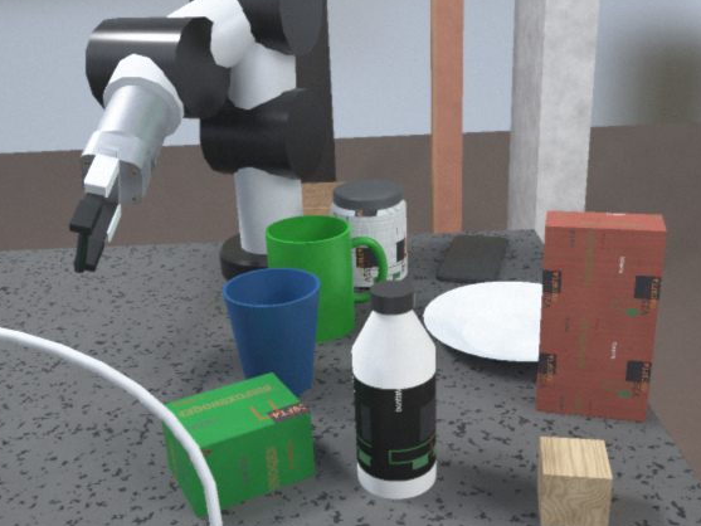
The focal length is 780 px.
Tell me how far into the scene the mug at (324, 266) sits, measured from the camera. ~29.9 inches
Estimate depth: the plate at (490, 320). ~31.8 inches
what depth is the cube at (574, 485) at ~19.9 inches
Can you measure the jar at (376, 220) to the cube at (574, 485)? ~16.7 inches
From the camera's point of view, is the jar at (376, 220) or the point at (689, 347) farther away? the point at (689, 347)
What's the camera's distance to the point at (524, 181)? ~104.8 inches
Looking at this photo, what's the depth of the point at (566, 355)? ~24.7 inches
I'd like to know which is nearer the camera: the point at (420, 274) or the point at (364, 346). the point at (364, 346)
